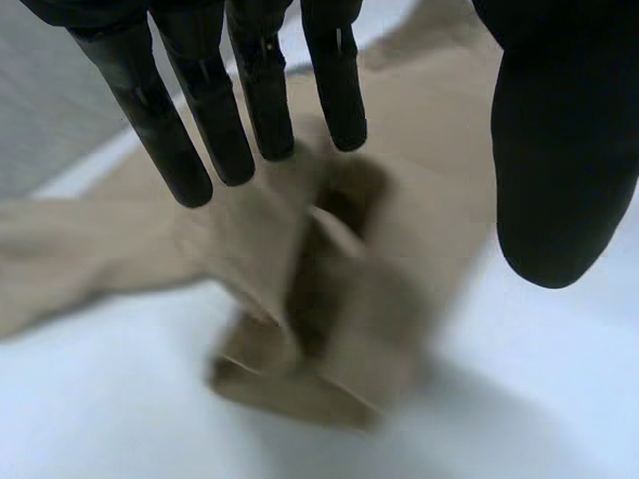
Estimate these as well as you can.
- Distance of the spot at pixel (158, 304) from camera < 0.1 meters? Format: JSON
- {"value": false}
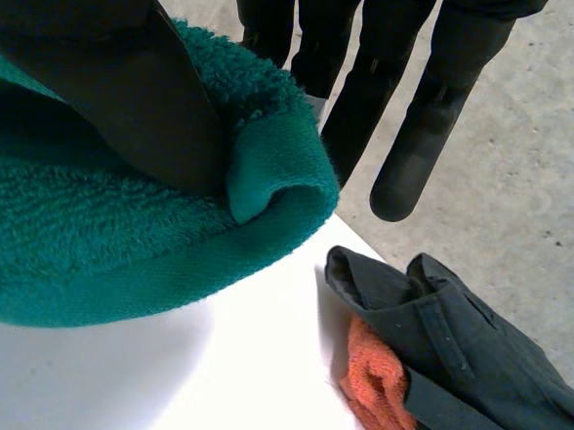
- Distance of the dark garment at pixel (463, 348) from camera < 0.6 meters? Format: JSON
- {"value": true}
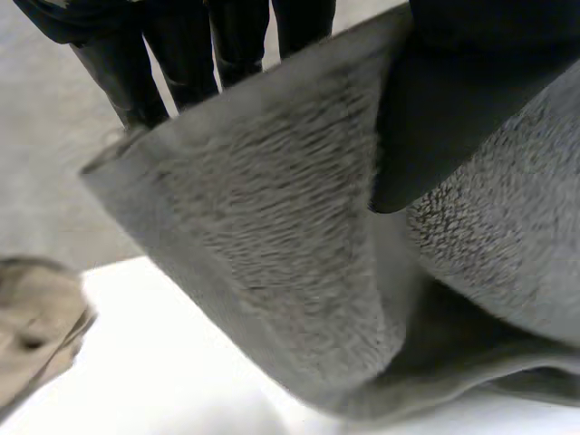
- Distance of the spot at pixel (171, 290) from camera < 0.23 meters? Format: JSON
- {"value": false}
